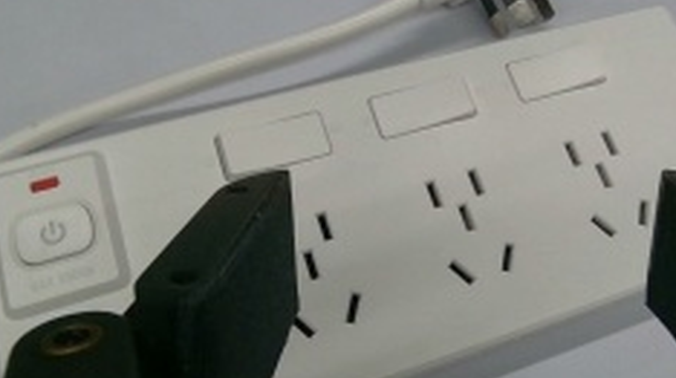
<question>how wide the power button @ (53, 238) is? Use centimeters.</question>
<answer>1.2 cm</answer>
